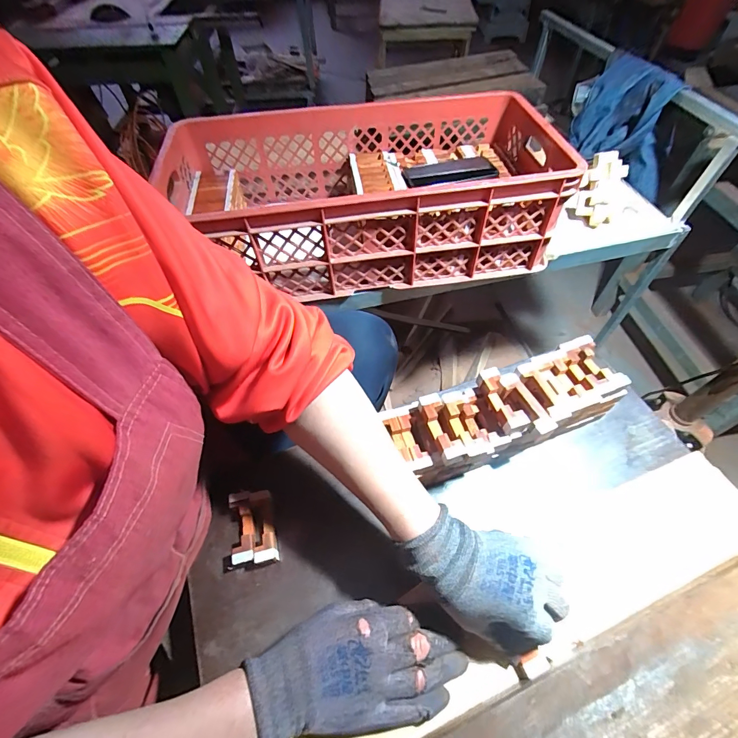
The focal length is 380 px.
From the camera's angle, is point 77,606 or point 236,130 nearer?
point 77,606

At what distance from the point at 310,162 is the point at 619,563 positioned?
0.833m

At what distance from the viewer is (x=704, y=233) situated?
1.438 meters

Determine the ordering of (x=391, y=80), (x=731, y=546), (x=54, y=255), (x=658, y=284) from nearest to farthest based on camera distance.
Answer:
1. (x=54, y=255)
2. (x=731, y=546)
3. (x=391, y=80)
4. (x=658, y=284)

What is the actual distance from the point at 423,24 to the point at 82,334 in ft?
8.970

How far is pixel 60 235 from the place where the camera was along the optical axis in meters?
0.183

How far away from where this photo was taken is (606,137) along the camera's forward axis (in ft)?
2.770

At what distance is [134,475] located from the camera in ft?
0.747

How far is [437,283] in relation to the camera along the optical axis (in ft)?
2.257

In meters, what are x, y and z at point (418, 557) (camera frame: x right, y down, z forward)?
(0.044, 0.167, 0.340)

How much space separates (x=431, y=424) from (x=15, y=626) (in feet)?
1.169

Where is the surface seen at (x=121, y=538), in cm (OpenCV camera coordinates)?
(-14.5, 9.9, 22.4)

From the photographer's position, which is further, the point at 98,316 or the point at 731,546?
the point at 731,546

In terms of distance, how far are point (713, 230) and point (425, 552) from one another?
1.771 meters

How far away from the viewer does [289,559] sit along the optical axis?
1.430 ft

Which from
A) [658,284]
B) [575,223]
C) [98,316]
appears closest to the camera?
[98,316]

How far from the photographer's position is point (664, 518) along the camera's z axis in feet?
1.501

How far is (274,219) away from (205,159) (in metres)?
0.315

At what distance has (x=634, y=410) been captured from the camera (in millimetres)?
540

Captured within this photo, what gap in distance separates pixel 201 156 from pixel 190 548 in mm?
680

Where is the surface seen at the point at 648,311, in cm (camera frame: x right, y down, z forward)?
(93.4, -19.2, 128.0)

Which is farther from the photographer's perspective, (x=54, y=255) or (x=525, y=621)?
(x=525, y=621)

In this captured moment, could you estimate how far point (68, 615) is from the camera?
203mm
